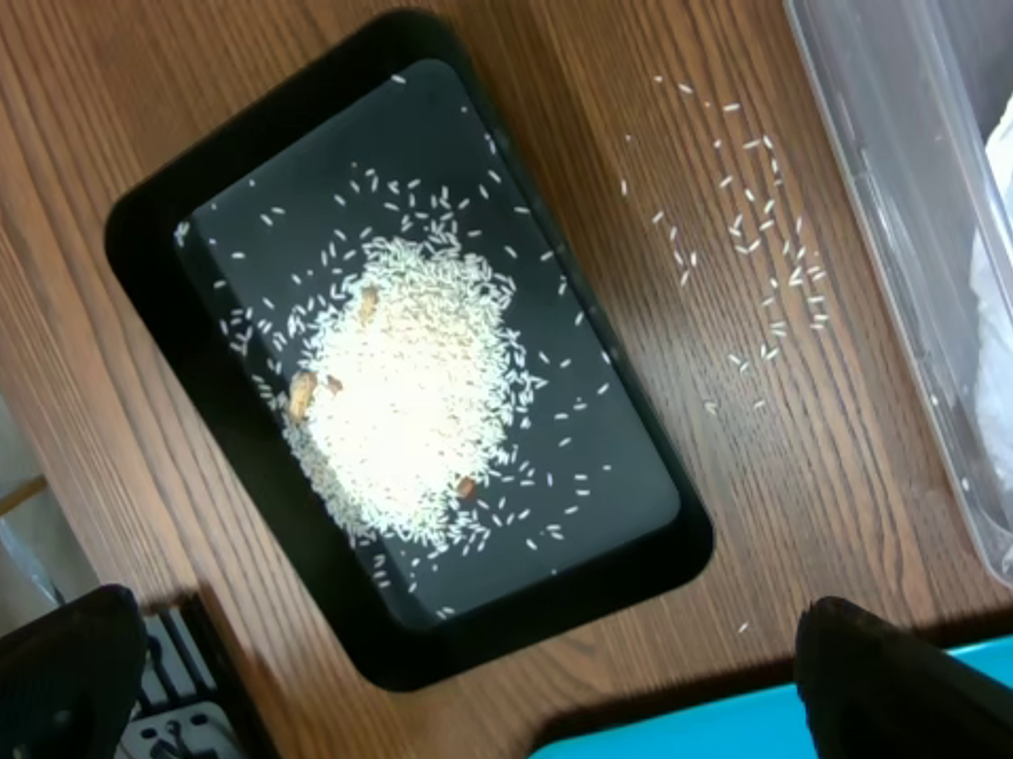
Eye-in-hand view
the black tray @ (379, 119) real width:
19.4 cm
